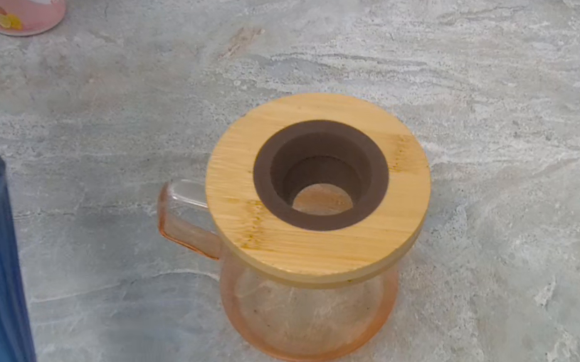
1. Hey, which is nearer the camera, the surface at (x=481, y=113) or the surface at (x=195, y=273)?
surface at (x=195, y=273)
